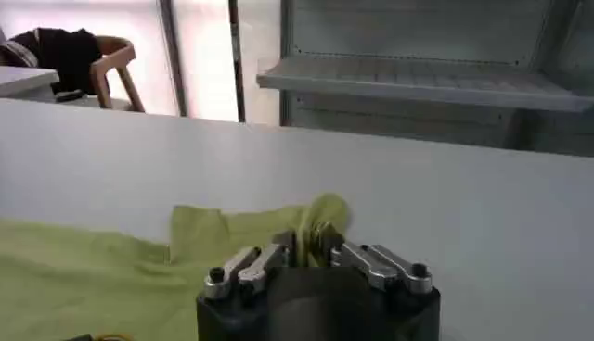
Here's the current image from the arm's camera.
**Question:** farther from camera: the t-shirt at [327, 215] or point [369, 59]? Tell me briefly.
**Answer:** Point [369, 59] is farther.

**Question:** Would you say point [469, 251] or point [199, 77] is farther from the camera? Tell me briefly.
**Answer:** Point [199, 77] is the farther one.

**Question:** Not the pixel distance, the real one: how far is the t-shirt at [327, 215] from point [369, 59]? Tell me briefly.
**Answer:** It comes to 101.9cm.

